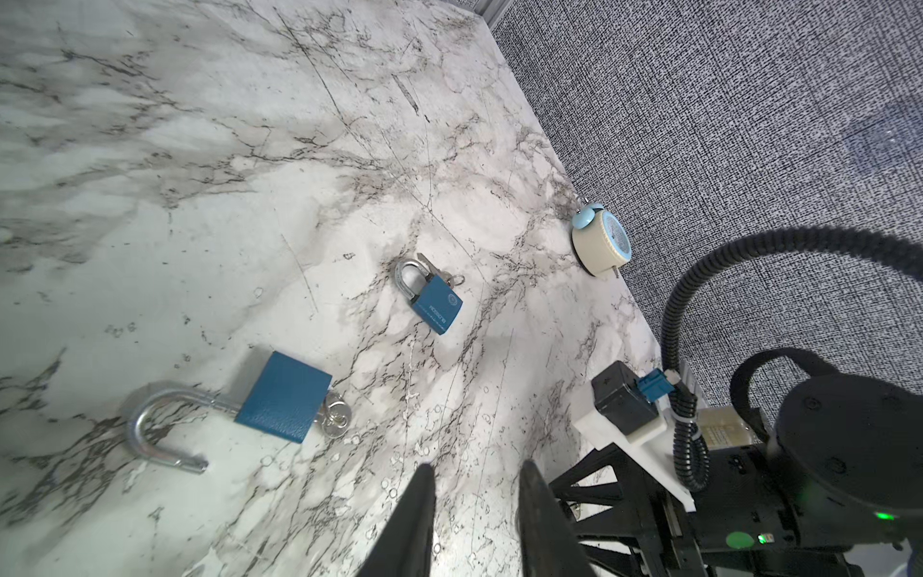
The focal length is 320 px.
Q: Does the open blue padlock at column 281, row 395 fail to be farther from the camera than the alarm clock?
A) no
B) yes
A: B) yes
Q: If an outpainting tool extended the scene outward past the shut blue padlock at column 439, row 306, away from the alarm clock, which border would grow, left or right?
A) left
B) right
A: A) left
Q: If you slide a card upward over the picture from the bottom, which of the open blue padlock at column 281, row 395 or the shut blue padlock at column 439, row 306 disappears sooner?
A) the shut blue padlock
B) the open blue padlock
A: B) the open blue padlock
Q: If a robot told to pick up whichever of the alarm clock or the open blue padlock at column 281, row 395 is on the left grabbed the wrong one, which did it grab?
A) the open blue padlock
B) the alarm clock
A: B) the alarm clock
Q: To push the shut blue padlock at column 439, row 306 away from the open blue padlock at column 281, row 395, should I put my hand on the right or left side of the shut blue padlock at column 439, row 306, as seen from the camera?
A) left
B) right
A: A) left
